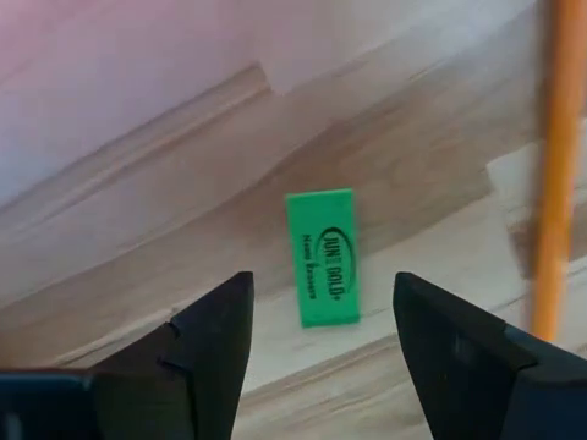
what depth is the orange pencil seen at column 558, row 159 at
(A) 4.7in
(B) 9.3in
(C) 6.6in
(A)
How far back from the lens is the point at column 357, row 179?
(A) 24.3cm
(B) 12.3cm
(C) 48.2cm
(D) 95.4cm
(B)
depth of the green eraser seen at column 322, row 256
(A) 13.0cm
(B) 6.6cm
(A)
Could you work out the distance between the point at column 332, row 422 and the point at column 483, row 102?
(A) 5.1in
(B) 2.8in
(A)
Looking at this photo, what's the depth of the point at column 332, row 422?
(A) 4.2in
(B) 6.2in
(B)
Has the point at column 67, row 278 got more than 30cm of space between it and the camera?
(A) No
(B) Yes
(A)
